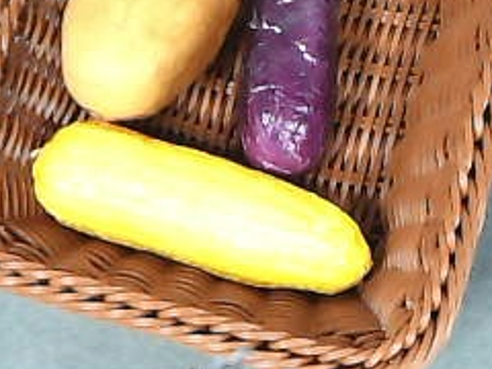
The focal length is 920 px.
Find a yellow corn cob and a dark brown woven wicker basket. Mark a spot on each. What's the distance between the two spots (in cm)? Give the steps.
Yellow corn cob: pixel (199, 208), depth ≈ 33.2 cm
Dark brown woven wicker basket: pixel (486, 31), depth ≈ 32.3 cm
Offset across the image ≈ 11.8 cm
Depth offset = 33.2 - 32.3 = 0.9 cm
Total distance = sqrt(offset across the image^2 + depth offset^2) = sqrt(11.8^2 + 0.9^2) = 11.8 cm
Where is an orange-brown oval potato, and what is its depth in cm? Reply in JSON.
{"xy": [152, 1], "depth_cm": 32.7}
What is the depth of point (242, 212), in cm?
33.1
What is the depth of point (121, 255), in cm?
35.4
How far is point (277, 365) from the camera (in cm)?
30.7
